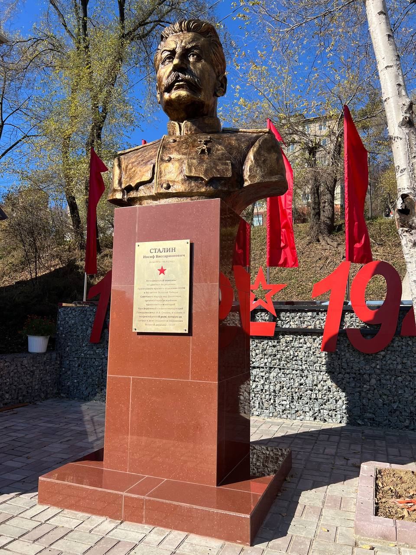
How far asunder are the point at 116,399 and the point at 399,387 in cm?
384

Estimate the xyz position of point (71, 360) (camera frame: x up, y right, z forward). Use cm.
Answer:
(-147, -240, 735)

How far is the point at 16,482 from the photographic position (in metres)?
3.57

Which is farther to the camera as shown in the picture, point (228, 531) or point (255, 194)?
point (255, 194)

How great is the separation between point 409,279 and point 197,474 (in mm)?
2250

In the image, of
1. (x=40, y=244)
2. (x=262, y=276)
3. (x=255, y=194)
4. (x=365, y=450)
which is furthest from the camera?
(x=40, y=244)

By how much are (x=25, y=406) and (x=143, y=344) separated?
436cm

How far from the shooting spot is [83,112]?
1462 cm

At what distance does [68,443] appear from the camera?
4.71 metres

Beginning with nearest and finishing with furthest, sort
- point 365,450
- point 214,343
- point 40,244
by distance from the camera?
1. point 214,343
2. point 365,450
3. point 40,244

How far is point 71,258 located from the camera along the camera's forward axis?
1541 cm

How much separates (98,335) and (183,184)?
440 cm

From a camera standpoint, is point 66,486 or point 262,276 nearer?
point 66,486

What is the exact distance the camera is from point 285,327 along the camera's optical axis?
20.1 feet

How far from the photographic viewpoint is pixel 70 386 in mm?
7305

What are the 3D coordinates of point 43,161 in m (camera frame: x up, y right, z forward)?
(4.24, -6.02, 15.28)

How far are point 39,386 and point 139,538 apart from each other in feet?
16.7

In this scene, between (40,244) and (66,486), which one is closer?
(66,486)

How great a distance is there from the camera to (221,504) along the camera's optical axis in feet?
8.83

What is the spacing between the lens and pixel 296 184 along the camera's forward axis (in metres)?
16.4

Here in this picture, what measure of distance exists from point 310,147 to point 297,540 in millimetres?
14394

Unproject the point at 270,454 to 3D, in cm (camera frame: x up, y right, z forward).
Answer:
(-162, 57, 382)

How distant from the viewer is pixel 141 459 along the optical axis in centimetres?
315
